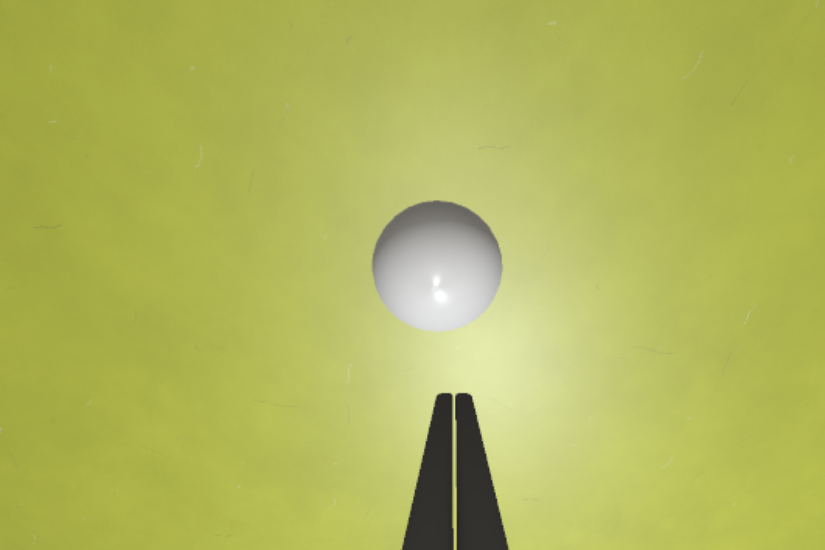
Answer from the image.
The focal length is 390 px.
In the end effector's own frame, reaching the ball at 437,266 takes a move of 0.7 cm to the left, 3.1 cm up and 5.3 cm forward.
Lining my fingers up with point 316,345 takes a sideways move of 9.1 cm to the left.
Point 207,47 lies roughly 21.1 cm from the fingertips.
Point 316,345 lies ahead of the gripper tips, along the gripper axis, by 11.7 cm.
